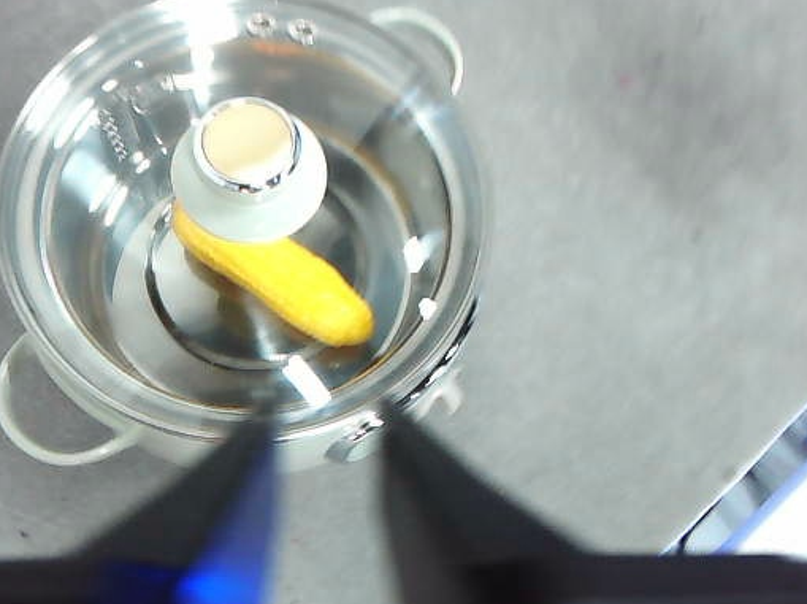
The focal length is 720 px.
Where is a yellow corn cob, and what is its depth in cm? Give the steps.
Location: (292, 279)
Edge pixels: (255, 296), (293, 241)
Apparent span = sqrt((293 - 255)^2 + (296 - 241)^2) = 67 px
Actual span: about 3.7 cm
Depth = focal length * actual span / apparent span = 720 * 3.7 / 67 = 39.8 cm
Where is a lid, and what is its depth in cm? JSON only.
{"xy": [268, 107], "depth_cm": 30.5}
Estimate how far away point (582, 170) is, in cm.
52.8
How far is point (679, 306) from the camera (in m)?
0.50
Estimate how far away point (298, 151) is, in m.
0.30
